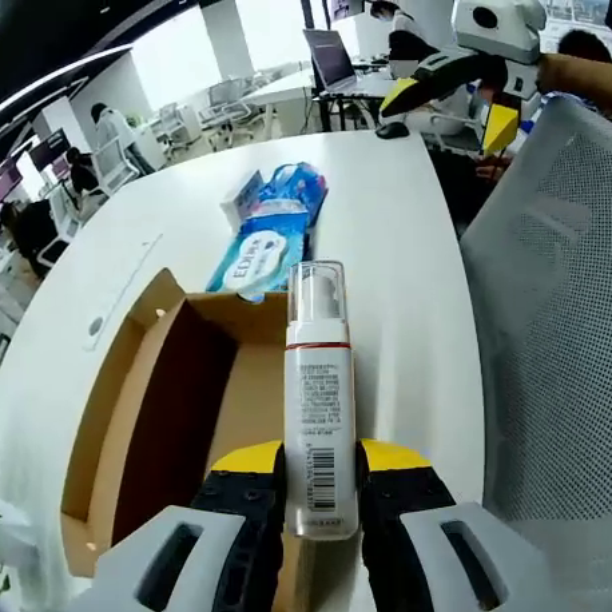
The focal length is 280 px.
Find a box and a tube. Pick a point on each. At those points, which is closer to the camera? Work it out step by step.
Box: pixel (186, 393), depth ≈ 24.6 cm
Tube: pixel (320, 366), depth ≈ 10.8 cm
Comparison: 10.8 < 24.6
Closer to the camera: tube
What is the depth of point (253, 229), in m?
0.395
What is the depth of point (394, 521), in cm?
5.6
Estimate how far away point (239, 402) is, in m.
0.277
